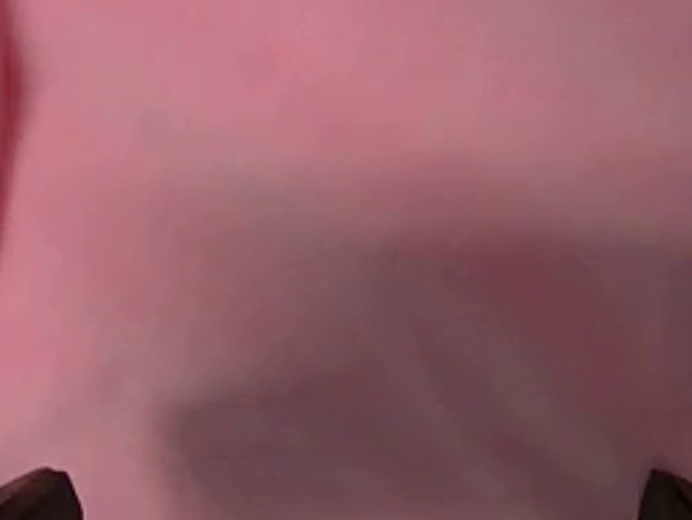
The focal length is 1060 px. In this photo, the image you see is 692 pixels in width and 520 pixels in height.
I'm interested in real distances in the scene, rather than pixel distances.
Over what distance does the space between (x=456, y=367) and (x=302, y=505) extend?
0.037m

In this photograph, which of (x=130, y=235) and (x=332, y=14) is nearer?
(x=332, y=14)

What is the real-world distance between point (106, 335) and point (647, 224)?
0.272 feet

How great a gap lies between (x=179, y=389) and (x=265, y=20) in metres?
0.059

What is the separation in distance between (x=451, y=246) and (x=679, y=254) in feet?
0.097

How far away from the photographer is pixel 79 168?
15.4 centimetres

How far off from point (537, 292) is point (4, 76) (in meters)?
0.079

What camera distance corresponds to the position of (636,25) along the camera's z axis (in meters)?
0.123

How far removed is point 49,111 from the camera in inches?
5.97

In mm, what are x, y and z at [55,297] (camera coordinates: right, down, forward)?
(-44, 6, 164)

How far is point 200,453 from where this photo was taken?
167mm

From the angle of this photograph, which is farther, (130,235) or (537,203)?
(130,235)

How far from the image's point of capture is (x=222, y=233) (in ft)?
0.494

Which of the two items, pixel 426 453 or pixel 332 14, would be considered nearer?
pixel 332 14

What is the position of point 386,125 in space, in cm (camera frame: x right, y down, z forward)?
(0.5, -1.7, 13.7)

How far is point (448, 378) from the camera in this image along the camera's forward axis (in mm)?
148

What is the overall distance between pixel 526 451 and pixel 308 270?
40 mm

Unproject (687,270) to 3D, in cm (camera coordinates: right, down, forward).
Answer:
(4.3, 0.1, 13.2)

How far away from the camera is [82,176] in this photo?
0.154 meters

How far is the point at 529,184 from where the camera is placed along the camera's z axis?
0.134 m

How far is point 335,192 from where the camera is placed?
0.469ft
